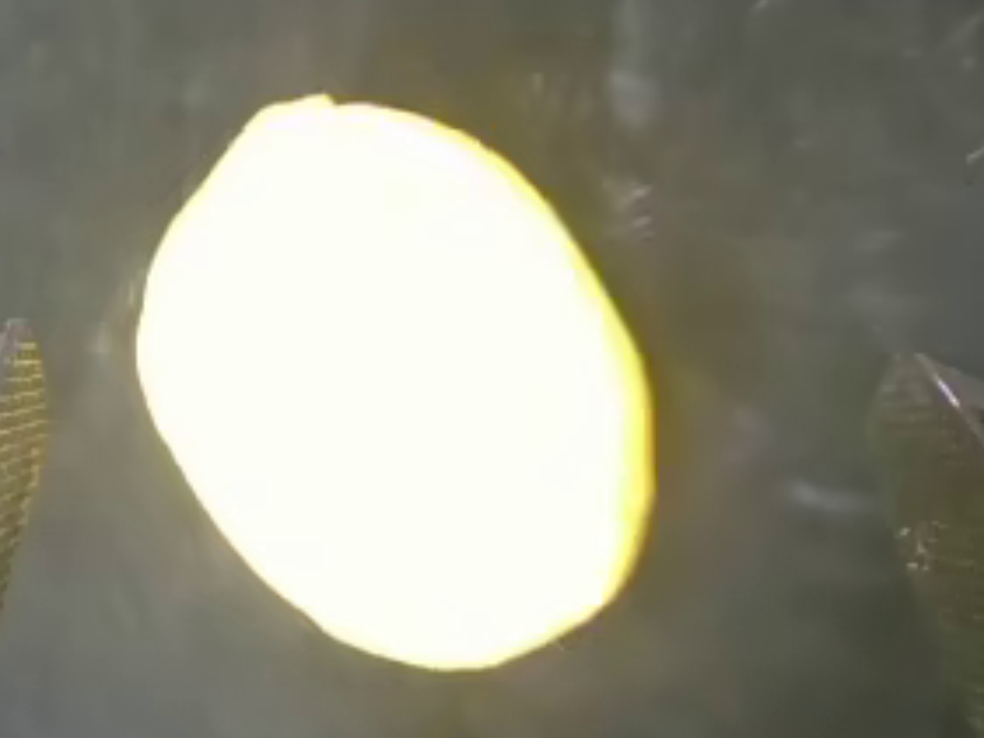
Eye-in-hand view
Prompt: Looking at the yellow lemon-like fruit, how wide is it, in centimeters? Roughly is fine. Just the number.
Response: 6

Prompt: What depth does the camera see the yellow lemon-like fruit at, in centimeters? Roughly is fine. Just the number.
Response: 14

